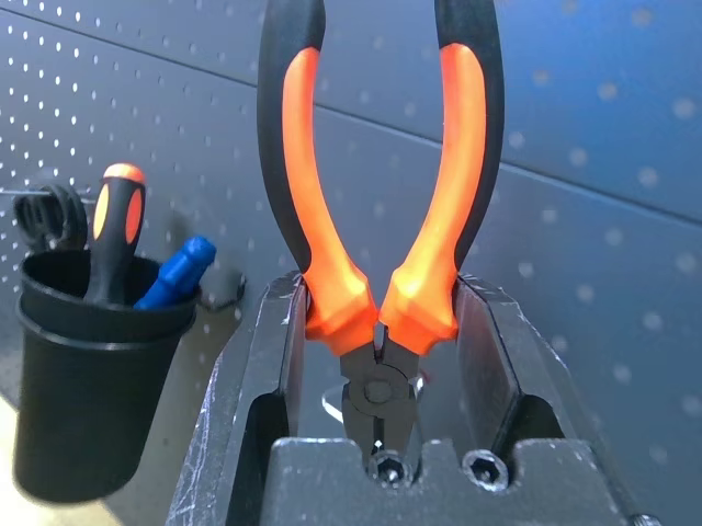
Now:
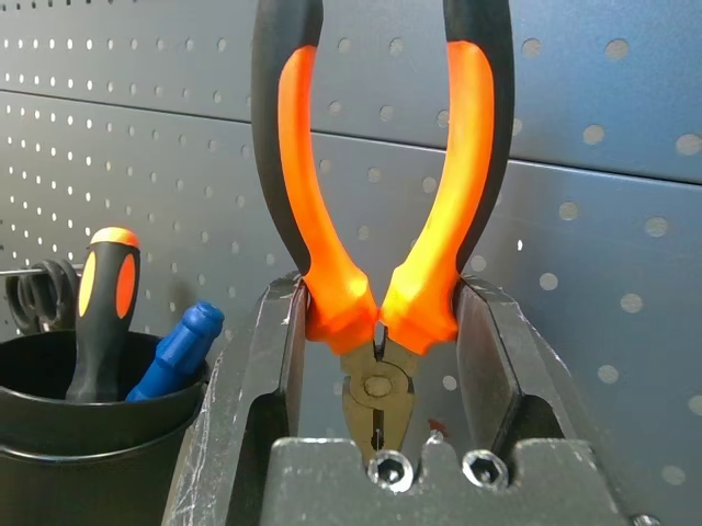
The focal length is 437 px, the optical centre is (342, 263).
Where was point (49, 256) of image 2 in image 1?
[52, 180]
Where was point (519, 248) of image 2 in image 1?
hidden
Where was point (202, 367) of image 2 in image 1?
[196, 289]
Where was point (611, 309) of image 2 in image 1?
[511, 273]
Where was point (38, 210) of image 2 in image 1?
[40, 135]
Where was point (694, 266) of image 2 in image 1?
[568, 248]
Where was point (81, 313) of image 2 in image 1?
[96, 237]
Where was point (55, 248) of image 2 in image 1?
[56, 172]
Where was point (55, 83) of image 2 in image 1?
[61, 13]
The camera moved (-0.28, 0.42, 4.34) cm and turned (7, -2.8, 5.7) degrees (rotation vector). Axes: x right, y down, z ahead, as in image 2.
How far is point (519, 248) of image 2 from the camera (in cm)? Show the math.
In image 1: hidden, so can't triangulate
Depth by eye: about 14.8 cm
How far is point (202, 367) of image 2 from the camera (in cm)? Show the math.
In image 1: (196, 289)
Lens distortion: small
With the camera's turn undone = (196, 289) rotated by (-7, 2.8, -5.7) degrees = (223, 356)
Parallax in x = 223 - 202 = 21 px
Pixels from centre = 223 - 342 = -119 px
Depth = (focal length * move right - pixels from centre * move ahead) / parallax = (437 * (-0.28) - (-119) * 4.34) / 21 = (-122.36 - (-516.46)) / 21 = 394.1 / 21 = 18.8 cm
